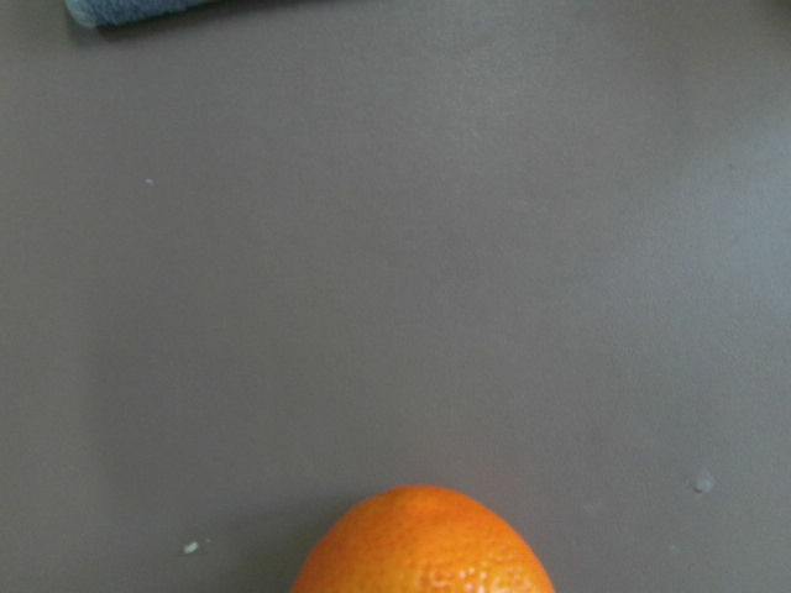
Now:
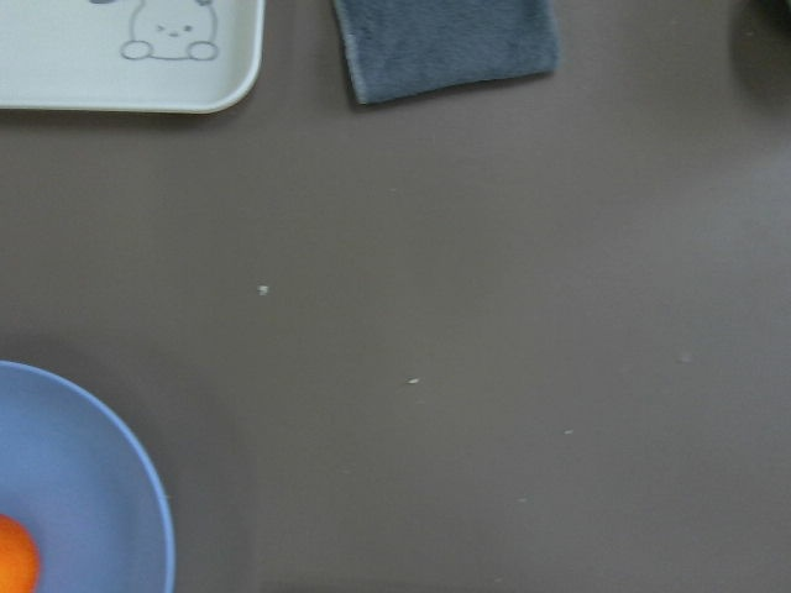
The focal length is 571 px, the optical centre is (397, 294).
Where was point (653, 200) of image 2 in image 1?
[628, 192]
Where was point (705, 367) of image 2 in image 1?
[738, 496]
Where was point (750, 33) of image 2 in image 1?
out of view
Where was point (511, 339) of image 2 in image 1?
[379, 456]
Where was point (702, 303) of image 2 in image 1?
[727, 376]
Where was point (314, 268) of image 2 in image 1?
[10, 333]
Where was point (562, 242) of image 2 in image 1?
[470, 272]
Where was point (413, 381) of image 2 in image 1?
[195, 544]
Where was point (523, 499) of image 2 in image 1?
out of view
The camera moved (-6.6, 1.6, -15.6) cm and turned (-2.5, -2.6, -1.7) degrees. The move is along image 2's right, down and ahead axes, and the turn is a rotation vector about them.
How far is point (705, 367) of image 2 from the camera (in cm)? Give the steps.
Same point in image 1: (738, 496)
Lens distortion: small
Corrected for the turn = (738, 496) rotated by (2.5, 2.6, 1.7) degrees = (763, 484)
Shift in y = 484 − 367 = 117 px
Pixels from centre = 484 − 294 = 190 px
Depth = (focal length × move down − pixels from centre × move ahead) ÷ shift = (571 × 1.6 − 190 × (-15.6)) ÷ 117 = (913.6 − (-2964)) ÷ 117 = 3877.6 ÷ 117 = 33.1 cm
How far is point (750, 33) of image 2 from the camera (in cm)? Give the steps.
Same point in image 1: out of view, so can't triangulate
Depth by eye ≈ 33.9 cm
